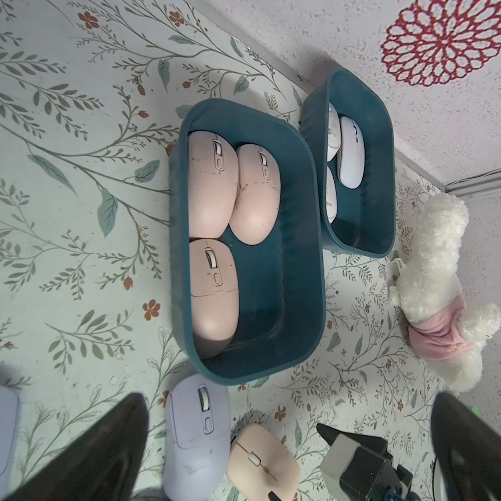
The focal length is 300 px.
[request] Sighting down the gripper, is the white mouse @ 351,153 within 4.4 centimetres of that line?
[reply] no
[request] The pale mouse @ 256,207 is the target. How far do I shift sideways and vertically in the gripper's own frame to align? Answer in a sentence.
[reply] It's 4.3 centimetres left and 3.9 centimetres down in the gripper's frame.
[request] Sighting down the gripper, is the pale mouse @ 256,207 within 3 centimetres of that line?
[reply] no
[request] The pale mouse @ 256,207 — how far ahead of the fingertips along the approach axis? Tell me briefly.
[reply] 26.0 centimetres.
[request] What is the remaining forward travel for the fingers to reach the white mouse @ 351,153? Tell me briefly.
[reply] Around 43.2 centimetres to go.
